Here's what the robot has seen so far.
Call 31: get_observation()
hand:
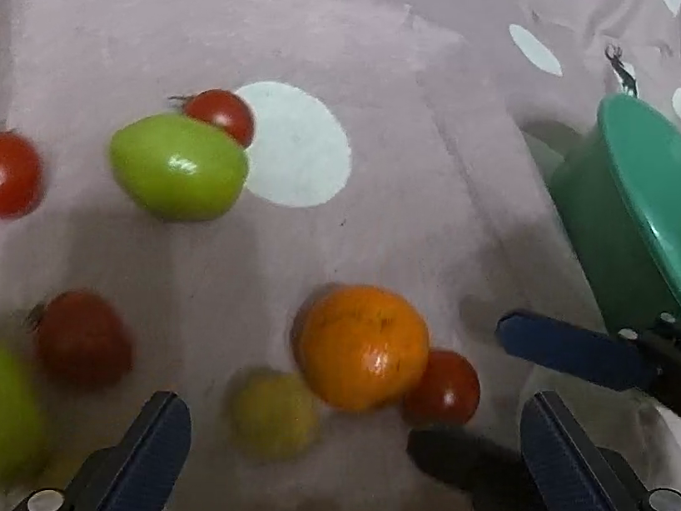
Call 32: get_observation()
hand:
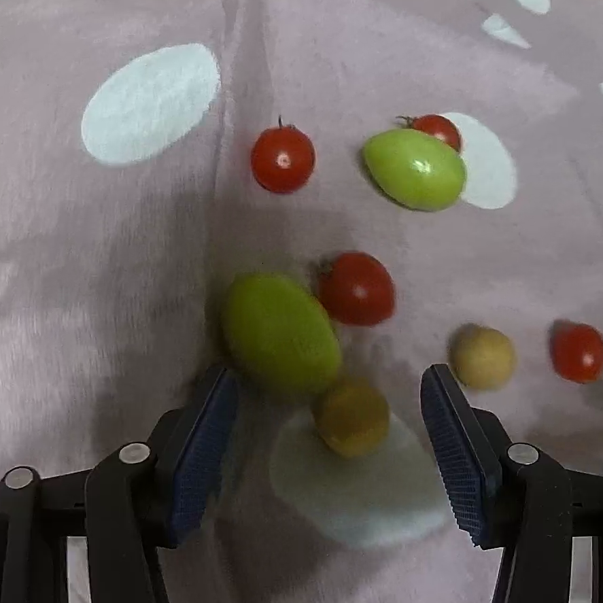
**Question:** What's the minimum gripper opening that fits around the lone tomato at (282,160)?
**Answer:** around 2.7 cm

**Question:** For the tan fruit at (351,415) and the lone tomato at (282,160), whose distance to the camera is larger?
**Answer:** the lone tomato

